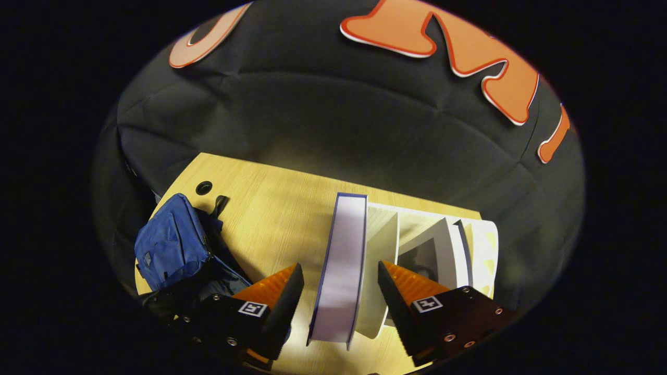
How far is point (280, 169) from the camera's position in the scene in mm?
450

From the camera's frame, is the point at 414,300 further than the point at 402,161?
No

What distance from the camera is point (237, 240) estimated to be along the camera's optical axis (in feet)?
0.958

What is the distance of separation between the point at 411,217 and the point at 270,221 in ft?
0.924

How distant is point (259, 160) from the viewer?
423mm

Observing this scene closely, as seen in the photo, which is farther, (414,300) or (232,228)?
(232,228)

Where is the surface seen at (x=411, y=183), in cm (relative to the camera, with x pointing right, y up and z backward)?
(20.2, 2.5, -40.4)

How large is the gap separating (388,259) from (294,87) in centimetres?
31.1

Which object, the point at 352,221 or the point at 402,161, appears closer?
the point at 352,221

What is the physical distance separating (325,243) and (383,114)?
296 millimetres

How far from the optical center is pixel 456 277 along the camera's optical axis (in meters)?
0.105

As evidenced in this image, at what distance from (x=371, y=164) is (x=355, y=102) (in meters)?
0.175

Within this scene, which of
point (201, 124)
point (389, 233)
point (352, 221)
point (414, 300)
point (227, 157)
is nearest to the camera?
point (414, 300)

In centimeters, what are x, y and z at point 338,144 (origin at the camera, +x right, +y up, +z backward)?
(0.7, 10.7, -31.9)

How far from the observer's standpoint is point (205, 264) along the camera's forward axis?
173 millimetres

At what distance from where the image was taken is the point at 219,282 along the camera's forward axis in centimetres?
19.8

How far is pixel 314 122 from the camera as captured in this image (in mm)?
270

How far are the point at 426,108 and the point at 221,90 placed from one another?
14.30 inches

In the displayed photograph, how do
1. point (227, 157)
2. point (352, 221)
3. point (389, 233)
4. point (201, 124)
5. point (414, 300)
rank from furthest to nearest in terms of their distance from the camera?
point (227, 157) → point (201, 124) → point (389, 233) → point (352, 221) → point (414, 300)

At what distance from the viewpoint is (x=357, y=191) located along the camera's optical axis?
1.473 feet

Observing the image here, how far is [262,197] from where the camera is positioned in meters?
0.377

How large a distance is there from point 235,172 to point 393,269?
18.15 inches

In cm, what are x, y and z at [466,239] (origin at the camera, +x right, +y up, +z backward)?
(14.7, -6.0, -13.7)
